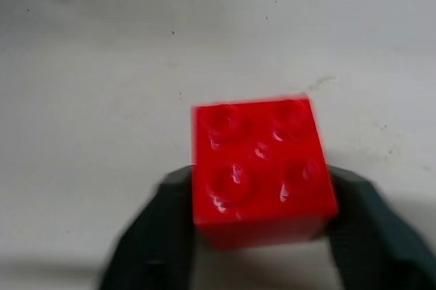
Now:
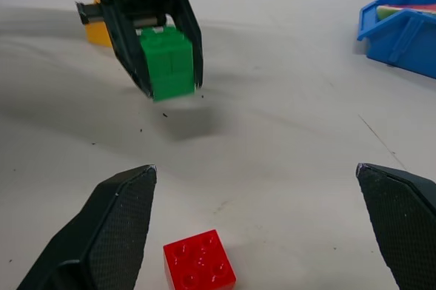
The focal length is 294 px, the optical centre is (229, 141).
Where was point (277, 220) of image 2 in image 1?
[413, 127]
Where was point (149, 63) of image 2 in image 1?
out of view
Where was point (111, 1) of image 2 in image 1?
out of view
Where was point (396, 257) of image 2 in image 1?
on the gripper
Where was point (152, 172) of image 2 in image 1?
on the gripper
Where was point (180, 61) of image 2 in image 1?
out of view
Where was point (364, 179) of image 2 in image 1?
on the gripper
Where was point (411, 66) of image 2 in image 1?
out of view
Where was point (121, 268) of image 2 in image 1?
on the gripper
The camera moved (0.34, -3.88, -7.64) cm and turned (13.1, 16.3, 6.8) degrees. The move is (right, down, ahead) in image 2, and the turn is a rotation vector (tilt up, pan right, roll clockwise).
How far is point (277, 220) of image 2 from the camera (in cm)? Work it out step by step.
In image 1: (413, 127)
Lens distortion: small
Without the rotation = (413, 127) rotated by (-13.1, -16.3, -6.8) degrees = (314, 178)
Shift in y = 178 − 220 = -42 px
Pixels from centre = 178 − 141 = 37 px
Depth = (focal length × move down − pixels from centre × move ahead) / shift = (294 × (-3.88) − 37 × (-7.64)) / (-42) = (-1140.72 − (-282.68)) / (-42) = -858.04 / (-42) = 20.4 cm
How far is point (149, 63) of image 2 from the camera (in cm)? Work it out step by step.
In image 1: out of view, so can't triangulate
Depth ≈ 18.5 cm
